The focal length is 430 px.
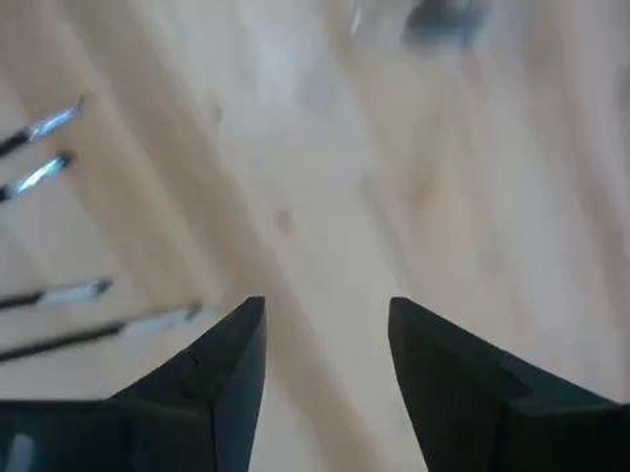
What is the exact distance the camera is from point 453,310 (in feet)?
1.030

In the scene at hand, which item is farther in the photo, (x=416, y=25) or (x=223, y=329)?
(x=416, y=25)

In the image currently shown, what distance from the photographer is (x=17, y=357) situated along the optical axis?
243mm

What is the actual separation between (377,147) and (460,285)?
0.118m

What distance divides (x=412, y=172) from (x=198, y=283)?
15.6cm

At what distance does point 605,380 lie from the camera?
36.6 centimetres

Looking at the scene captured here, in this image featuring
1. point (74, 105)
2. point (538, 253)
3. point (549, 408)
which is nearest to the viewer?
point (549, 408)

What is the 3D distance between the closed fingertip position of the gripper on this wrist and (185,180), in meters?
0.168

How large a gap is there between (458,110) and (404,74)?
0.146 ft

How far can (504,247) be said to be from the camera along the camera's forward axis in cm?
31.3

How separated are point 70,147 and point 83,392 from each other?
153mm

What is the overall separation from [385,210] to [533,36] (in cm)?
14.9

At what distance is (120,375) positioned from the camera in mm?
262

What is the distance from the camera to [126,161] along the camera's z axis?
23.7 cm

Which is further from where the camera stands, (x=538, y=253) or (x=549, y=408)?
(x=538, y=253)

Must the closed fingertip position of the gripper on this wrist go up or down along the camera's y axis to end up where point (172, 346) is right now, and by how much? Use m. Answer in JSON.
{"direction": "down", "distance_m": 0.052}

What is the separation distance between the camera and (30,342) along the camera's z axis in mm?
244

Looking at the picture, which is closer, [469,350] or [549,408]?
[549,408]

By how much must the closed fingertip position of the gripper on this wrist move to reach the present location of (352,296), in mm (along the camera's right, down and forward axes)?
(22, 23, 182)

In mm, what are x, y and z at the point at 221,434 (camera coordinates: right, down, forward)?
(-14, 29, 62)

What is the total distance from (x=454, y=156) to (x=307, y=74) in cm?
11.2

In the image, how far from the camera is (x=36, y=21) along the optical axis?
0.212 m

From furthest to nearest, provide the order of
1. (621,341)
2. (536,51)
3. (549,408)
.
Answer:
(621,341), (536,51), (549,408)

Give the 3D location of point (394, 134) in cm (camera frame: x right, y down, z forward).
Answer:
(5.0, -6.5, 27.5)

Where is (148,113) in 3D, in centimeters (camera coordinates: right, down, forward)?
(-9.5, -7.0, 23.5)

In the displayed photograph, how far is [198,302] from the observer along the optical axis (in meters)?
0.265

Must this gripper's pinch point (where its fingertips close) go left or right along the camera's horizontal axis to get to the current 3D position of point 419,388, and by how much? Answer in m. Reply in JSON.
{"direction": "right", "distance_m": 0.018}
